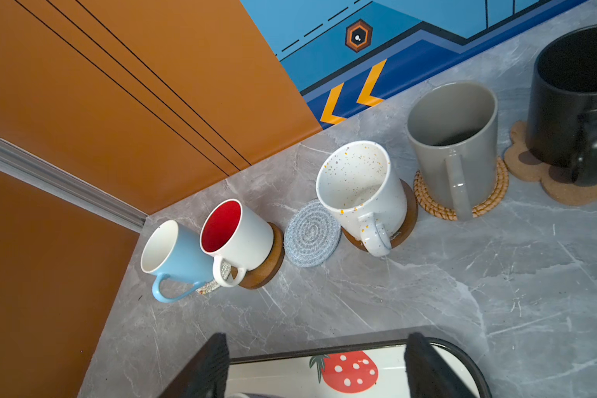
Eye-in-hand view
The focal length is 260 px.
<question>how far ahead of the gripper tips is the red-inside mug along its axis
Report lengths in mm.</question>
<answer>Roughly 246mm ahead of the tips.</answer>
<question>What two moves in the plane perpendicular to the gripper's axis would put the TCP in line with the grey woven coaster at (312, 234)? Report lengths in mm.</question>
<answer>Go 9mm left and 145mm down.</answer>
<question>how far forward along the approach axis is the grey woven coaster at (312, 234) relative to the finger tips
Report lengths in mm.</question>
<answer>The grey woven coaster: 280mm.</answer>
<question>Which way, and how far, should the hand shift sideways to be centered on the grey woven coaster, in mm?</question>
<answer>9mm left, approximately.</answer>
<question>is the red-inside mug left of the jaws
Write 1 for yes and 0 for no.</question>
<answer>1</answer>
